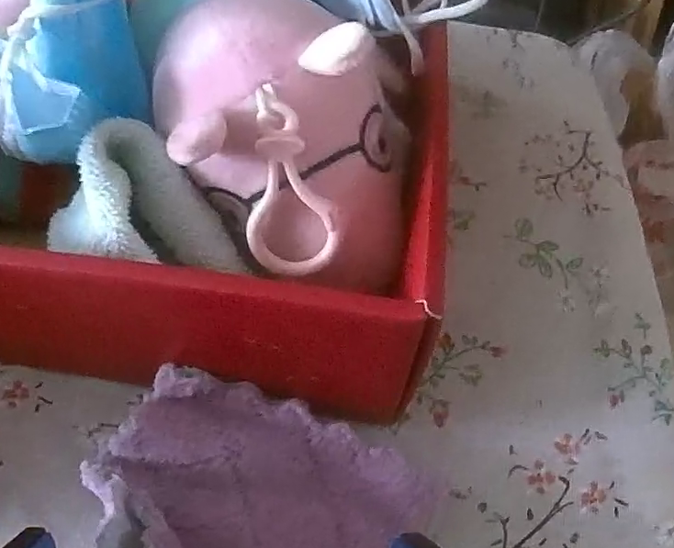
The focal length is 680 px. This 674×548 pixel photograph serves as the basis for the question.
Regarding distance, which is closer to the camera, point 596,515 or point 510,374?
point 596,515

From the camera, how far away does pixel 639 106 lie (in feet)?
1.805

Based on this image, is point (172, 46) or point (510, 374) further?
point (510, 374)

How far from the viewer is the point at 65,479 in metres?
0.201

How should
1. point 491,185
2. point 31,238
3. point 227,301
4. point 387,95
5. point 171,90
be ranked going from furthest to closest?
point 491,185 > point 31,238 > point 387,95 > point 171,90 > point 227,301

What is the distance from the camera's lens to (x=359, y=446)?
0.663ft

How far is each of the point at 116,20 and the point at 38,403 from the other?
130mm

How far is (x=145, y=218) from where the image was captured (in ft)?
0.633

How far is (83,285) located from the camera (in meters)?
0.171

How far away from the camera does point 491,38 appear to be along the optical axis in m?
0.348

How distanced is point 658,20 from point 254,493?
0.676 metres

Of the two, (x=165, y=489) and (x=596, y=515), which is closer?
(x=165, y=489)

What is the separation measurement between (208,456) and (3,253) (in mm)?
83

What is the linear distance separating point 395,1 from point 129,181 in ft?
0.365

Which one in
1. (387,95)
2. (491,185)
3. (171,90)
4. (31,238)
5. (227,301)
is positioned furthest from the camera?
(491,185)

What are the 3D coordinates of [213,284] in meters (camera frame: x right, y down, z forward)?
(-0.030, 0.002, 0.166)

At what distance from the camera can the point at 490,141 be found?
299 mm

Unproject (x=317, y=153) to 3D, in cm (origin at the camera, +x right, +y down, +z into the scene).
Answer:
(-0.5, -3.3, 18.7)

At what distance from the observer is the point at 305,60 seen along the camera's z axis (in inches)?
6.99

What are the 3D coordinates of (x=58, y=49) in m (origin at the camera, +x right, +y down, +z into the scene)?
(-0.076, -0.067, 0.177)

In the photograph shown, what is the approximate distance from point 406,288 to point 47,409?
0.127m

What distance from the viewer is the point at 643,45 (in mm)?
633

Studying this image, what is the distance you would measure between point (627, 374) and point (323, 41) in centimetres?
15.9
